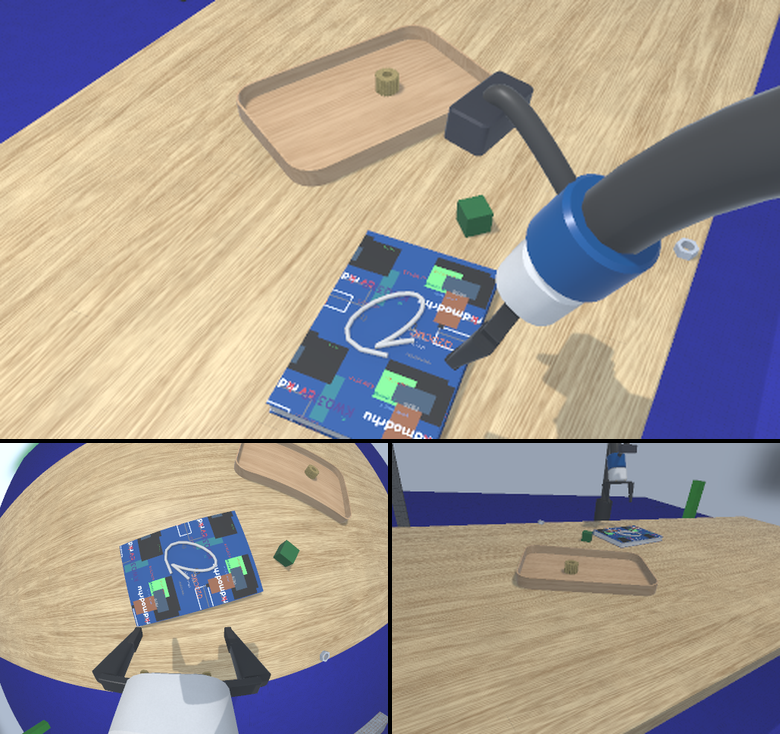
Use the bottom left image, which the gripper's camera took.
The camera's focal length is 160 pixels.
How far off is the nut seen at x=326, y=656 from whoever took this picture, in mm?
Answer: 220 millimetres
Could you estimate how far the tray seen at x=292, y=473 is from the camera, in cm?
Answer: 25.0 centimetres
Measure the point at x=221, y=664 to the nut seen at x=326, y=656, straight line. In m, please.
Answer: 0.214 metres
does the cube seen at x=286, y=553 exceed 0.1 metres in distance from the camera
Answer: Yes
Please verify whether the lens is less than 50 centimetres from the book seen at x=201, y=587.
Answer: Yes
